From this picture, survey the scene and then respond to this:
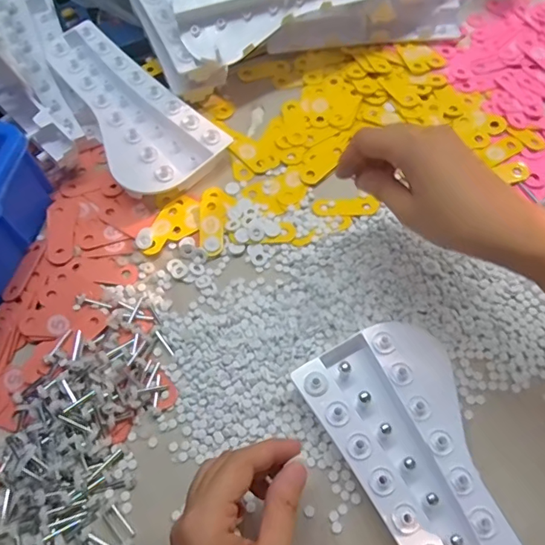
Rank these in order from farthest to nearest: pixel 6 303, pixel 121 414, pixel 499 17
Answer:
pixel 499 17, pixel 6 303, pixel 121 414

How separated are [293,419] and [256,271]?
141 millimetres

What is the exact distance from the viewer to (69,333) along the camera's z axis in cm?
41.3

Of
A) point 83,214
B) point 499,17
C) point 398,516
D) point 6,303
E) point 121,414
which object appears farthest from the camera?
point 499,17

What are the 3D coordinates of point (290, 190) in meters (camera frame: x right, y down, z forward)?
(0.019, -0.084, 0.490)

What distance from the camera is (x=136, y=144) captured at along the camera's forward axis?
474 mm

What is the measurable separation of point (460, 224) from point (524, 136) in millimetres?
272

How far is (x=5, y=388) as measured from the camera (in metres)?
0.41

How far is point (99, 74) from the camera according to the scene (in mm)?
534

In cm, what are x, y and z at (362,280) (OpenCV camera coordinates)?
(8.3, 0.7, 43.6)

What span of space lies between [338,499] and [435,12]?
1.759 feet

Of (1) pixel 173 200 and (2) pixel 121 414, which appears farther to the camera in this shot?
(1) pixel 173 200

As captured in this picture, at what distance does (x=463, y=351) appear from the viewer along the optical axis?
15.90 inches

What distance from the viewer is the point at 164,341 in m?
0.42

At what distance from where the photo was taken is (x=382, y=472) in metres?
0.34

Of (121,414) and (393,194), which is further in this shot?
(121,414)

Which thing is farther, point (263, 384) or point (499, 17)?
point (499, 17)

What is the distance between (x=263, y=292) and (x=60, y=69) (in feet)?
1.06

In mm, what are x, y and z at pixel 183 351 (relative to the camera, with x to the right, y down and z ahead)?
(-78, 69, 414)

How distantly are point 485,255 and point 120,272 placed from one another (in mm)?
319

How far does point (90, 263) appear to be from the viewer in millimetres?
455

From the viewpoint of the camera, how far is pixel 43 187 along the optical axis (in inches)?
18.79

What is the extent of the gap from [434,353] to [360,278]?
97mm
